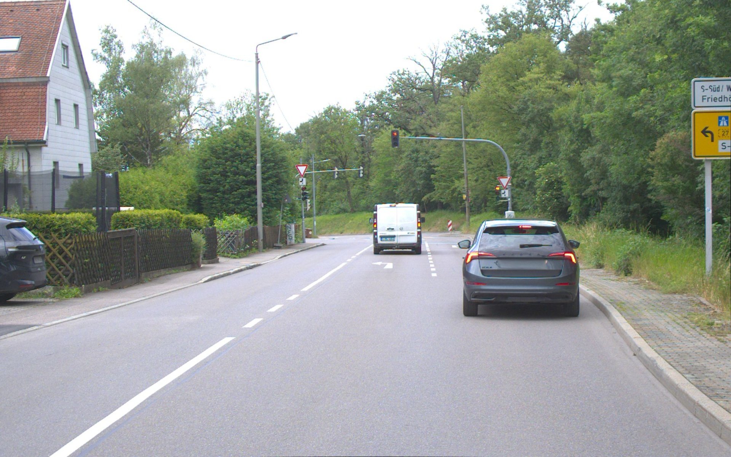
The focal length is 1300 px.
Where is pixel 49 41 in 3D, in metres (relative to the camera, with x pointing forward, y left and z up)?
(62.53, 15.05, 8.67)

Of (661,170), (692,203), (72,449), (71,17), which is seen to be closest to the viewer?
(72,449)

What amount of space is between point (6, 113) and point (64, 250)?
35.5 metres

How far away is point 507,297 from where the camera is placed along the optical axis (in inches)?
720

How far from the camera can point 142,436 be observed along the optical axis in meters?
9.41

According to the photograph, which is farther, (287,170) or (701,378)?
(287,170)

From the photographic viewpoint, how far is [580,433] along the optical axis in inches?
381

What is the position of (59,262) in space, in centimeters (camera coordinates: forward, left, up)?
(2600, 604, -76)

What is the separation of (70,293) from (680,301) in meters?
11.9

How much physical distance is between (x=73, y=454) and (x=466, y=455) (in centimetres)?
265

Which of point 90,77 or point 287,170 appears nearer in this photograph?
point 287,170

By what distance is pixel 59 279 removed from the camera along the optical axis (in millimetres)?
26014

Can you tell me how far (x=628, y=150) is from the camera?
54106 millimetres

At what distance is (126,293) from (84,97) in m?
39.1

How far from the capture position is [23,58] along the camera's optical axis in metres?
61.5

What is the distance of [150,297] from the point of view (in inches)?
1098

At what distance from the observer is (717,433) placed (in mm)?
9429

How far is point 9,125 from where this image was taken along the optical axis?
196 ft

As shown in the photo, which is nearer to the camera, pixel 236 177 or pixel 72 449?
pixel 72 449

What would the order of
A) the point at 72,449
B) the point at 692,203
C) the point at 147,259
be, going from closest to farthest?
the point at 72,449 → the point at 147,259 → the point at 692,203

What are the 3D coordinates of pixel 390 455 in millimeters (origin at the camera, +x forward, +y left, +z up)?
(8700, -184, -1534)

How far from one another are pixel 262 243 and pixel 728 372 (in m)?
40.9

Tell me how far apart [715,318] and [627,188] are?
42.7 metres
